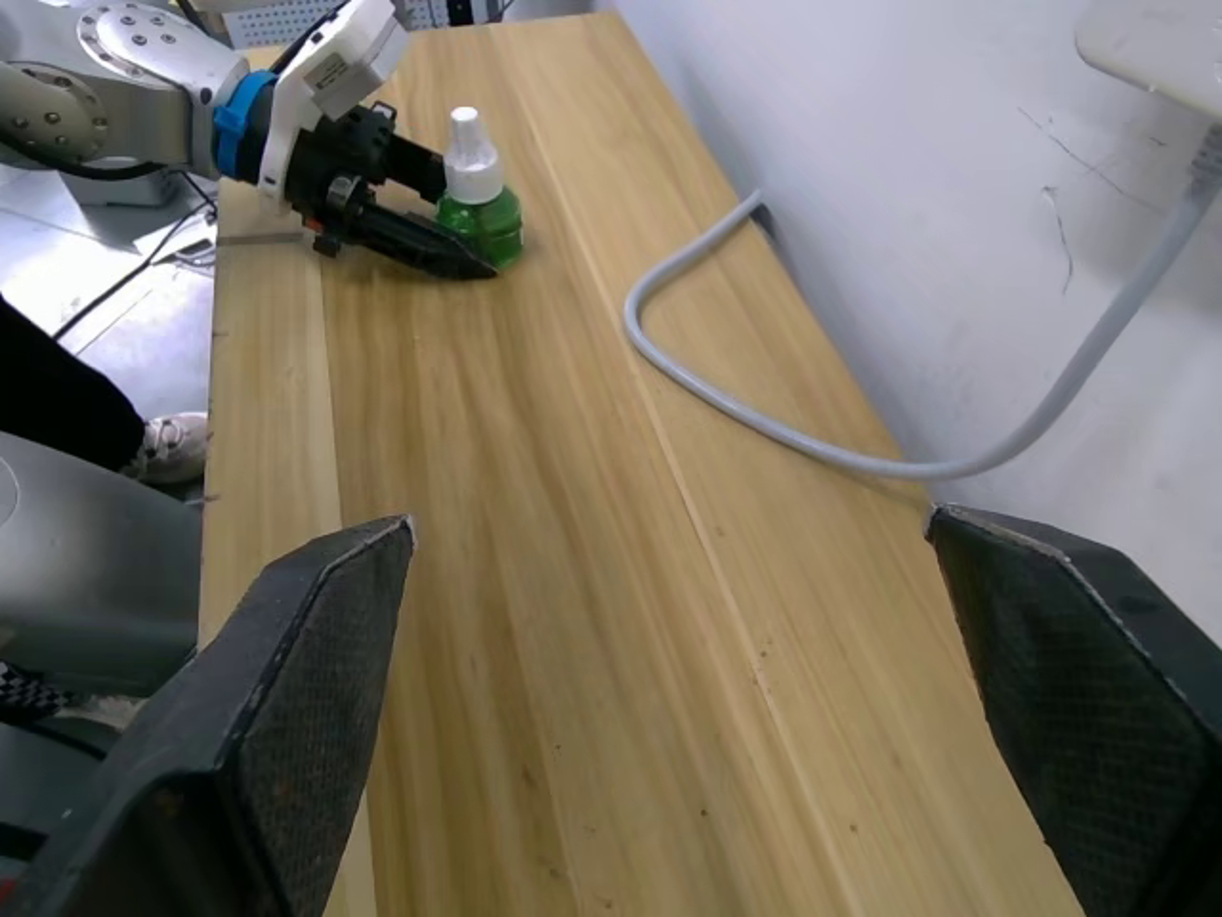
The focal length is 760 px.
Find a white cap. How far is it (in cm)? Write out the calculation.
Location: (472, 161)
Opposite edges: (466, 107), (478, 203)
Apparent size = √((478 - 466)² + (203 - 107)²) = 97 px
Actual size ≈ 4.5 cm
Distance from the camera = focal length × actual size / apparent size = 760 × 4.5 / 97 = 35.3 cm
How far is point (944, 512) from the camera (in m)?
0.100
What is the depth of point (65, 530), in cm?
33.8
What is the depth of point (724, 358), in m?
0.371
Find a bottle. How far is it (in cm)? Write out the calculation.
Location: (478, 209)
Opposite edges: (450, 144), (501, 266)
Apparent size = √((501 - 450)² + (266 - 144)²) = 132 px
Actual size ≈ 6.6 cm
Distance from the camera = focal length × actual size / apparent size = 760 × 6.6 / 132 = 38.0 cm
